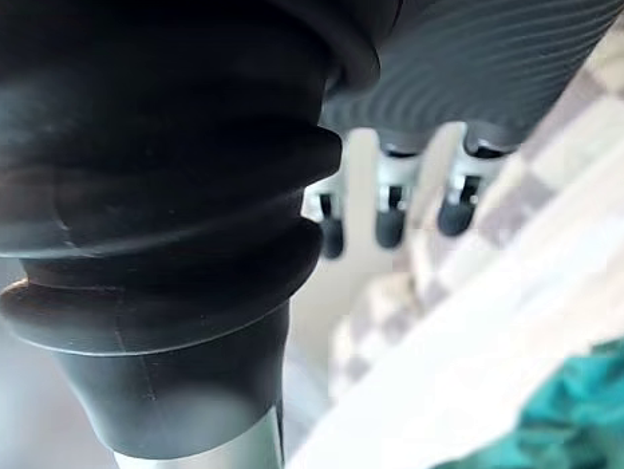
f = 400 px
1. Please give distance of the spot at column 204, row 406 from the spot at column 613, row 391. (Unit: cm)
17.9 centimetres
2. Please tell me the depth of the spot at column 174, row 359 as seen from the camera. (Unit: cm)
6.4 centimetres
3. What is the depth separation between the spot at column 71, row 205 and the spot at column 356, row 346, the farther of the two, in cm?
111.6 centimetres
4. For the spot at column 613, row 391 and the spot at column 23, row 290, whose distance to the camera is larger?
The spot at column 613, row 391
5. Now find how far the spot at column 174, row 359 is from the spot at column 23, row 290. (Unit: cm)
2.6 centimetres
